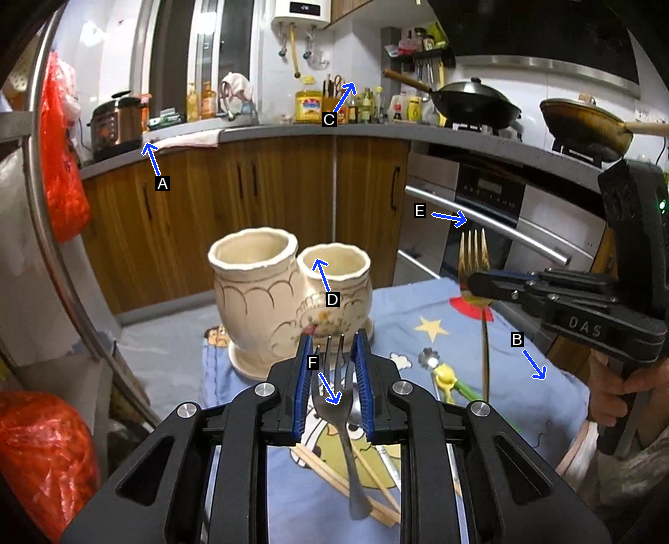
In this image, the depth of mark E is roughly 23.3 inches.
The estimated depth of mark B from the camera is 10.0 inches.
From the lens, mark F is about 4.6 inches away.
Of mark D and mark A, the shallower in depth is mark D.
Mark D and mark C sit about 55.9 inches from each other.
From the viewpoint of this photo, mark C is 47.0 inches away.
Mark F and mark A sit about 54.6 inches from each other.
